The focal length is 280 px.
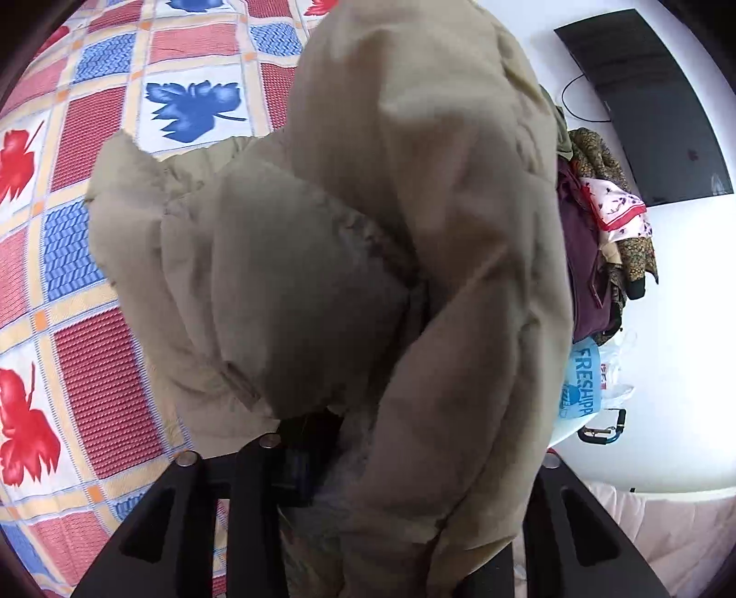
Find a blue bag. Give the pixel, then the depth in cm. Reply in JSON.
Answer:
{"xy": [582, 386], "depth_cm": 75.1}

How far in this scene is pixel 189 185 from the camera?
0.545 ft

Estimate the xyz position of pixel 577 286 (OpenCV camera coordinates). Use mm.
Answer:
(461, -63, 511)

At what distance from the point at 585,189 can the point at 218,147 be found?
777 millimetres

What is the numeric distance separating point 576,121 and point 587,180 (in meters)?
0.431

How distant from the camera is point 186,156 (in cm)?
16.4

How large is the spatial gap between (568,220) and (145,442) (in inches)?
33.87

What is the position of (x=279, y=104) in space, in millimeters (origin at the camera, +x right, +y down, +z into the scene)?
(-133, -309, 318)

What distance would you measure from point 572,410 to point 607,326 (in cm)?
38.4

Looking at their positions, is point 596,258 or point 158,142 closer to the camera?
point 158,142

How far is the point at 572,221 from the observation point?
1.758ft

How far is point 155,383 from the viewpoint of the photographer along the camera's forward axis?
22.0 centimetres

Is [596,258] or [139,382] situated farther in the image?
[596,258]

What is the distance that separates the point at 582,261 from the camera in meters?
0.518

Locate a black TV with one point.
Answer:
(652, 101)

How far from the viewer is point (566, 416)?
2.629 ft

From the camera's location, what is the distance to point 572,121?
63.7 cm

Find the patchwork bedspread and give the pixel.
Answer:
[83, 322]

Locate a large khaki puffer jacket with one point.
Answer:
[368,257]

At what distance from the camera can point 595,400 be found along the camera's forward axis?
746 mm
